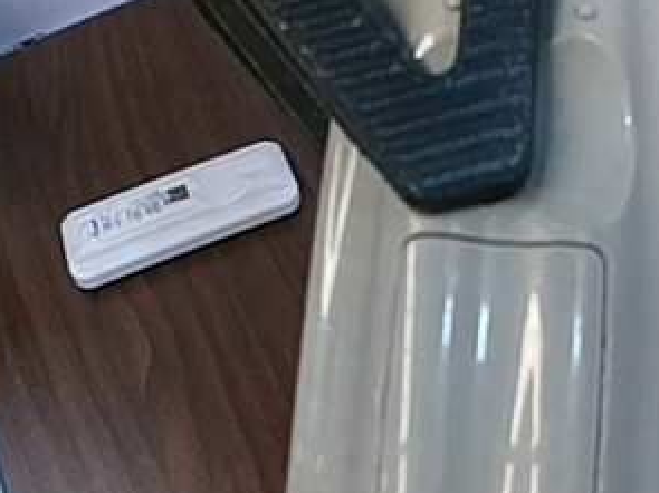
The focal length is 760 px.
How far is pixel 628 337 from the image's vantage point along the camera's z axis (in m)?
0.08

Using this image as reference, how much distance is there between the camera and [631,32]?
0.09m

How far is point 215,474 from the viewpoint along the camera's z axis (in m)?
0.34

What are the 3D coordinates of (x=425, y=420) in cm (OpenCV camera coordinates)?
(1.0, 1.8, 7.9)

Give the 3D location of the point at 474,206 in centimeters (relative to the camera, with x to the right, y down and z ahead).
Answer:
(1.6, -0.5, 8.5)

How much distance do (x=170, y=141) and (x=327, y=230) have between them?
386 millimetres

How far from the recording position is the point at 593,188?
85mm

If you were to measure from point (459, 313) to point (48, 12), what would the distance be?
593 millimetres

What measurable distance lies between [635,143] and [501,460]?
4.2 cm

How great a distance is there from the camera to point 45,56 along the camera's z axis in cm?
53.0

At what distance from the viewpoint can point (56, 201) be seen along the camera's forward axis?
1.453 ft

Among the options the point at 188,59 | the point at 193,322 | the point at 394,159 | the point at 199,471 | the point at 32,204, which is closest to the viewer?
the point at 394,159

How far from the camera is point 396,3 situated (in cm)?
9.4

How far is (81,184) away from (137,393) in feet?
0.49

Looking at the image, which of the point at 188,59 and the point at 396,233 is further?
the point at 188,59

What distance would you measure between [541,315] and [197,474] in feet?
0.94

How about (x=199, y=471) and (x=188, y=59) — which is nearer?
(x=199, y=471)

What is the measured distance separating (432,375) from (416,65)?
0.03m

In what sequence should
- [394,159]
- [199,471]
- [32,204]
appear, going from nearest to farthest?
[394,159], [199,471], [32,204]

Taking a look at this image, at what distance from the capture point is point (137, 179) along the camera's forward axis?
0.45 meters

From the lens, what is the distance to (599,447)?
0.08 meters

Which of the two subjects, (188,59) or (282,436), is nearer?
(282,436)

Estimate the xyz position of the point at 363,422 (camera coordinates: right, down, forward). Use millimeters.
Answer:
(4, 19, 82)
